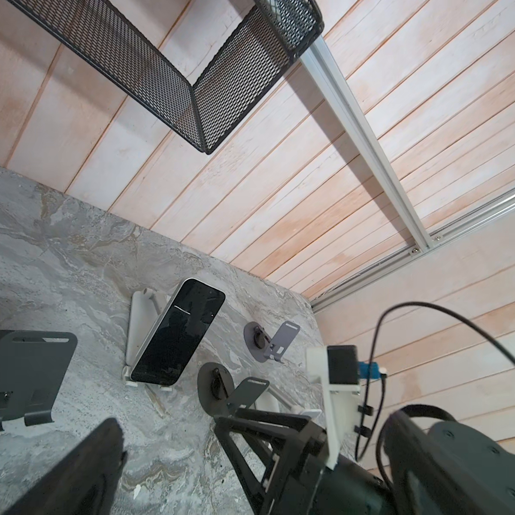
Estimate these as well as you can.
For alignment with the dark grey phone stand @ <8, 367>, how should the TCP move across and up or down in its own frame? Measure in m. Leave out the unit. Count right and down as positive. (-0.198, 0.088)
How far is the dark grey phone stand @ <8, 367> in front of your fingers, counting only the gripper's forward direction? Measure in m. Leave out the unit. 0.118
